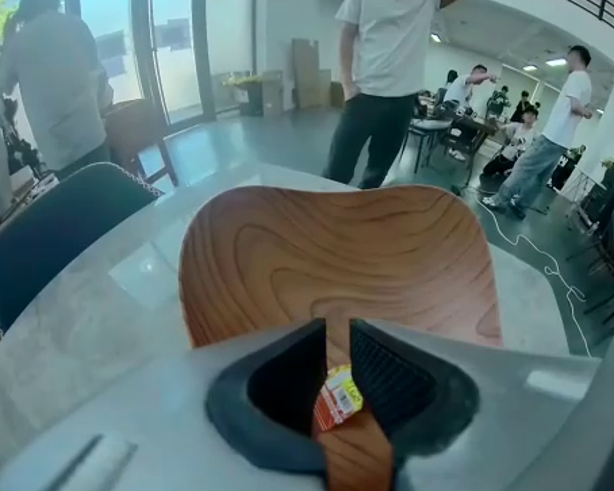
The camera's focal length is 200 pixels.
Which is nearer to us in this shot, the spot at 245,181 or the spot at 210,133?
spot at 245,181

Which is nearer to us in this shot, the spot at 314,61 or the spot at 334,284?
spot at 334,284

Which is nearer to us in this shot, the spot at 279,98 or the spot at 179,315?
spot at 179,315

